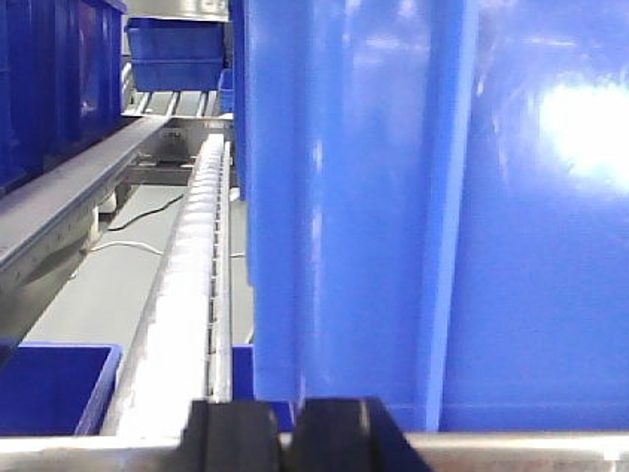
Compute the depth of the smooth blue bin wall located at (506, 167) in camera coordinates. (in cm)

Approximately 18.1 centimetres.

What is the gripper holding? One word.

Nothing

Depth comparison between the point at (9, 295) and the point at (465, 450): which is farther?

The point at (9, 295) is farther.

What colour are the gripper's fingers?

The gripper's fingers are black.

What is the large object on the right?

It is a smooth plastic bin.

